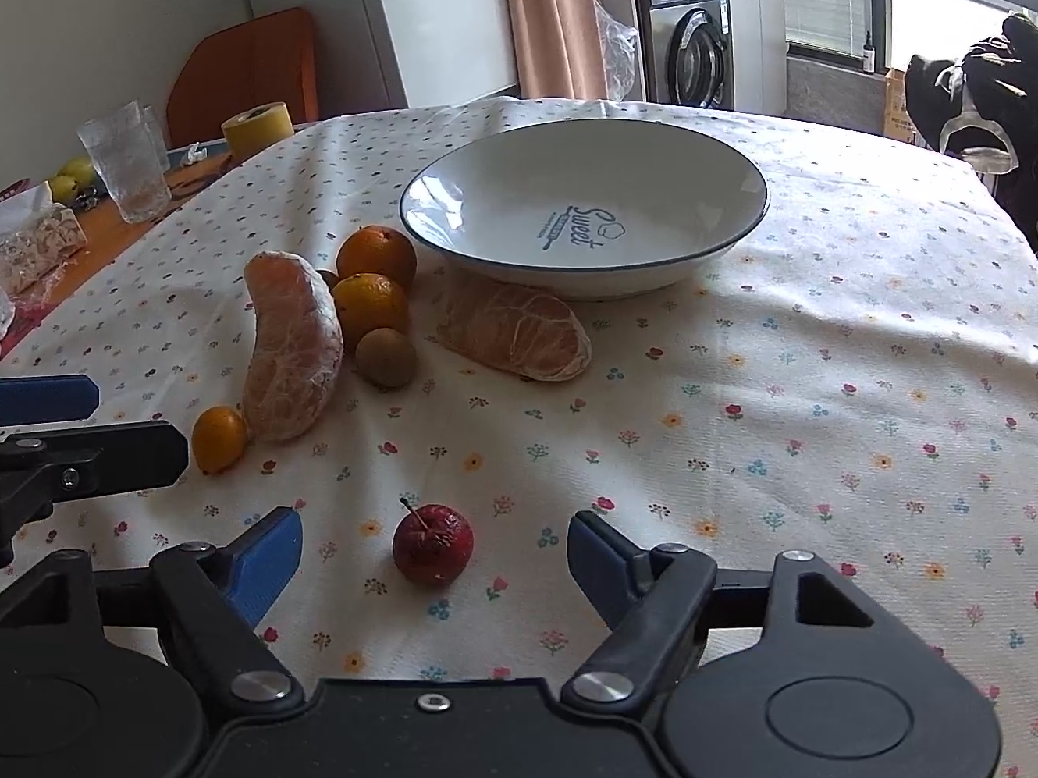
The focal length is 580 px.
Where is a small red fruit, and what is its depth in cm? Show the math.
Position in the image: (432, 542)
Edge pixels: (424, 586), (441, 505)
Apparent span = sqrt((441 - 424)^2 + (586 - 505)^2) = 83 px
Physical span ≈ 2.6 cm
Depth = focal length * physical span / apparent span = 580 * 2.6 / 83 = 18.2 cm
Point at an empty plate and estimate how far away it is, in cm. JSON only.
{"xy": [584, 207], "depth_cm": 34.0}
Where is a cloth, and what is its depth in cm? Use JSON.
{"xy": [806, 410], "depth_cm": 19.5}
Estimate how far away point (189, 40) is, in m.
1.168
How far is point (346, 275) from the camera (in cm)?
30.2
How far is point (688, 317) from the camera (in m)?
0.253
